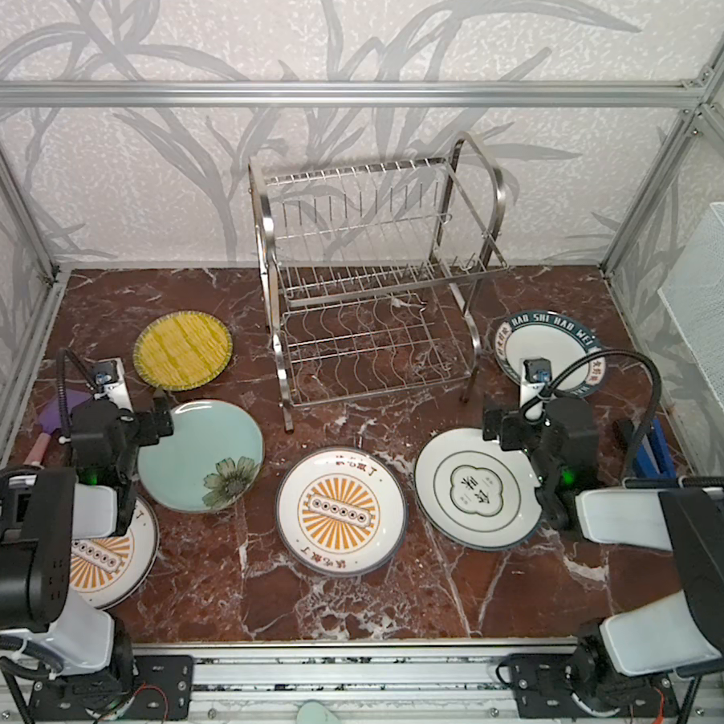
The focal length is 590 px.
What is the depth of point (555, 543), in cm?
87.8
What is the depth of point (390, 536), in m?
0.878
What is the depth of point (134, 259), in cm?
128.0
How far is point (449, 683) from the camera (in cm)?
76.8
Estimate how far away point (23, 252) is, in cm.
119.8
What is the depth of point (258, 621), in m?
0.806
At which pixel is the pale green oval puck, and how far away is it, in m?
(314, 719), 0.714 m
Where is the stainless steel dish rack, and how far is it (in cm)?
(369, 290), 75.9 cm
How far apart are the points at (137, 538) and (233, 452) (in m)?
0.188
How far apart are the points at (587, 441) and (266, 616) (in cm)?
48.4
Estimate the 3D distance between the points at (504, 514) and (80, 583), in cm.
62.7
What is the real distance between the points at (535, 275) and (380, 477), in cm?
58.7
